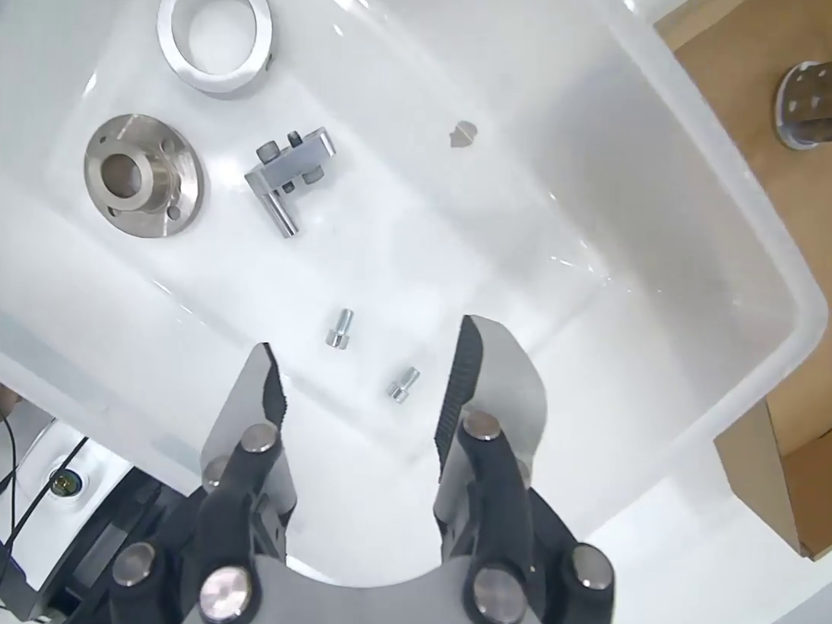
In three-dimensional space, how far apart are the round grey cast hub near (144,178) and the small threaded bolt near (398,391) (cm)?
Answer: 17.4
The round grey cast hub near (144,178) width (cm)?
Answer: 5.1
distance from camera to the round grey cast hub near (144,178) (cm)?
Answer: 16.7
Looking at this photo, what's the depth of the small threaded bolt near (398,391) (cm)?
Answer: 22.6
